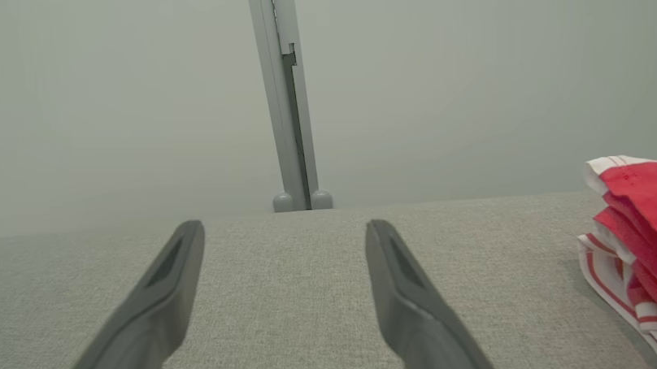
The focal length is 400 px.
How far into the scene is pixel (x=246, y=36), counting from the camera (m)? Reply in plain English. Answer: From where the picture was taken, pixel (x=246, y=36) is about 0.644 meters away.
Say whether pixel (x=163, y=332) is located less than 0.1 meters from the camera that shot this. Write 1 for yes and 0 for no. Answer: 1
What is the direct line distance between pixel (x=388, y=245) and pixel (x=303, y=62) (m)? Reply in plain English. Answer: The Euclidean distance from pixel (x=388, y=245) to pixel (x=303, y=62) measures 0.605 meters.
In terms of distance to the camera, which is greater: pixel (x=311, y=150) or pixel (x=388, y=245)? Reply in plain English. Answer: Between pixel (x=311, y=150) and pixel (x=388, y=245), the more distant from the lens is pixel (x=311, y=150).
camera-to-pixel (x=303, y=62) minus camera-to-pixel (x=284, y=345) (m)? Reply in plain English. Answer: Taking pixel (x=284, y=345) as the reference, pixel (x=303, y=62) is farther away by 0.420 meters.
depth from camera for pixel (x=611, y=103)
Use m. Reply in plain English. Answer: Pixel (x=611, y=103) has a depth from the camera of 0.659 meters.
